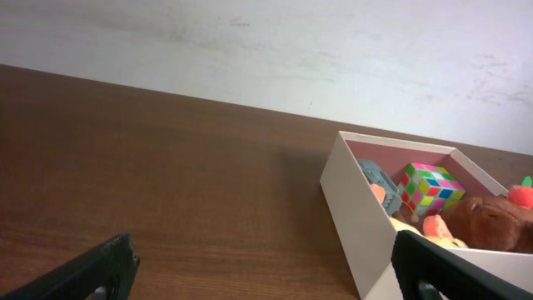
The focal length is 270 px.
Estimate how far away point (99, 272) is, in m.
0.075
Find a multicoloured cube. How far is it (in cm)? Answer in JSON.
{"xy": [430, 190], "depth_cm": 37.2}
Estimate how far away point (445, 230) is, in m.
0.285
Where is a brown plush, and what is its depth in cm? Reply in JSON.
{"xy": [487, 221], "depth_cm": 26.9}
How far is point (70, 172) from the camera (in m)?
0.339
